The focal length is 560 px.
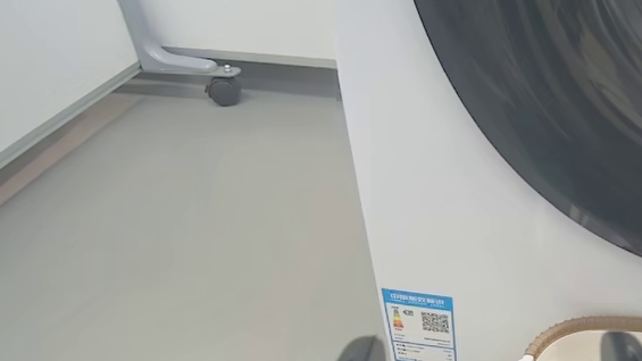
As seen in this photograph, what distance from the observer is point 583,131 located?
0.287 meters

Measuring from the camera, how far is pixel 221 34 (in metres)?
1.026

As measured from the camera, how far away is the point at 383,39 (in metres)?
0.333

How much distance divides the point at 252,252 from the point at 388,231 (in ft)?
1.192

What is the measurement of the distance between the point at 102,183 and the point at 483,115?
780mm

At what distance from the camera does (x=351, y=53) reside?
0.347 metres

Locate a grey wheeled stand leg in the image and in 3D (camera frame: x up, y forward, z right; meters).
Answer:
(208, 82), at (0.170, 1.102, -0.189)

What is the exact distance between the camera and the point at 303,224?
78.7 centimetres

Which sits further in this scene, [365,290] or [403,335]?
[365,290]

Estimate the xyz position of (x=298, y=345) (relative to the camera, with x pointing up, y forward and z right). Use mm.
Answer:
(-179, 619, -25)

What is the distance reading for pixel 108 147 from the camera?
1057 mm

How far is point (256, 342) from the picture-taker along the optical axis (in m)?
0.635

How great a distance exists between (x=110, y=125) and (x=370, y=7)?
0.885 metres

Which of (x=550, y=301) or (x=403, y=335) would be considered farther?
(x=403, y=335)

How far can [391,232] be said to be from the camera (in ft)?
1.397

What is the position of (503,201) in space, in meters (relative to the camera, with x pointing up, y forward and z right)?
(-0.013, 0.367, 0.122)

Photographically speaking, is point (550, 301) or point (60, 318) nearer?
point (550, 301)

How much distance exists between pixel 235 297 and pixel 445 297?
12.68 inches
